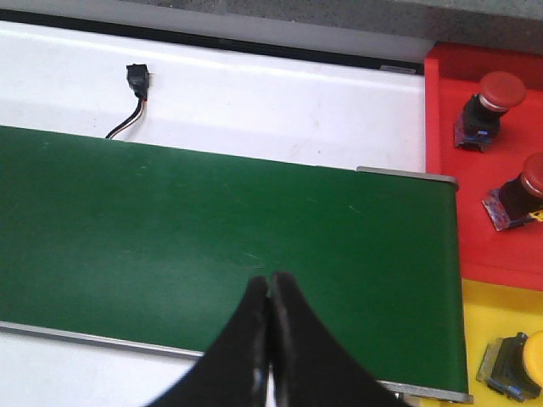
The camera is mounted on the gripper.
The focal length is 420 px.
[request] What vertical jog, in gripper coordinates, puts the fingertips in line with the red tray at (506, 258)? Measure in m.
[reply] down 0.109
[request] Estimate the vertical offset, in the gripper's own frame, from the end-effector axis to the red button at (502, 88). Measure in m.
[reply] up 0.029
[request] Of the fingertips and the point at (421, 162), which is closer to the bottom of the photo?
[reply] the fingertips
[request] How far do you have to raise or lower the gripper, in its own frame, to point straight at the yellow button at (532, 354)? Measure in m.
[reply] down 0.114
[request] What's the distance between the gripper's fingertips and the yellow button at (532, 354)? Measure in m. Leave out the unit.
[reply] 0.227
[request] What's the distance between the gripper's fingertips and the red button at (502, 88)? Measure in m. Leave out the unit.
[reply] 0.332
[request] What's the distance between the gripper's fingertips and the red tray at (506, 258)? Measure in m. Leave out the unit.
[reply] 0.321
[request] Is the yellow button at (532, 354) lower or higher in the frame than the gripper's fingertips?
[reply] lower
